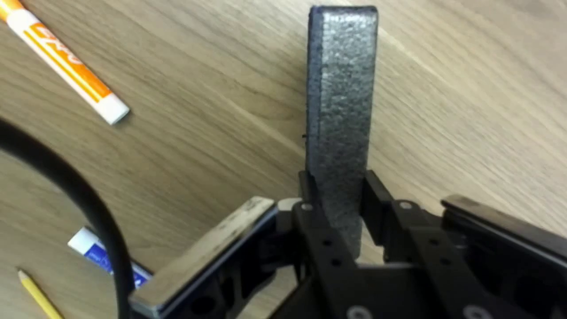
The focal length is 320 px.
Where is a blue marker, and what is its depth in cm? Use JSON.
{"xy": [98, 257], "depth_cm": 28.4}
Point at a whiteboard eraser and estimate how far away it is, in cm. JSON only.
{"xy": [343, 88], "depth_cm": 14.9}
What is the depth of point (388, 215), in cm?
12.6
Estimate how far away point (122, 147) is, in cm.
26.7
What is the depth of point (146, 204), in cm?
28.6
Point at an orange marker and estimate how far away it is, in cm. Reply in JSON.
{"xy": [70, 66], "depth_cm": 23.0}
